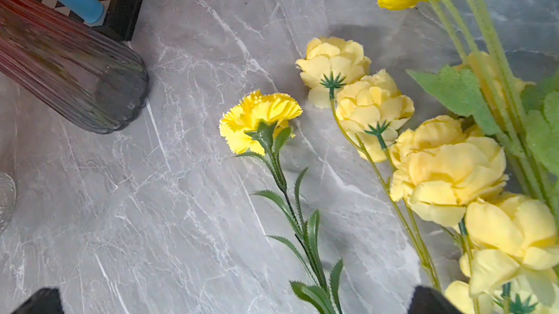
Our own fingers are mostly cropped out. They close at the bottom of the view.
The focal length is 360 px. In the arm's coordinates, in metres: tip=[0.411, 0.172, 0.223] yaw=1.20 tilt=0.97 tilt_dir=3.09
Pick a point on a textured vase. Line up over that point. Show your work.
Textured vase: at (71, 65)
Spot straight below the gripper: (355, 294)
Error right in the image ≈ -0.221 m
Error up in the image ≈ 0.180 m
Image right, in the arm's axes = (cos(yaw), sin(yaw)) = (cos(1.20), sin(1.20)) = (0.362, 0.932)
Image up, in the arm's axes = (-sin(yaw), cos(yaw)) = (-0.932, 0.362)
Move = error right * image right + error up * image up = -0.221 * (0.362, 0.932) + 0.180 * (-0.932, 0.362) = (-0.248, -0.141) m
New position = tip + move = (0.411, 0.172) + (-0.248, -0.141) = (0.163, 0.031) m
Length of the move = sqrt((-0.248)^2 + (-0.141)^2) = 0.285 m
Lined up already (within 0.02 m)? 0.285 >= 0.02, so no
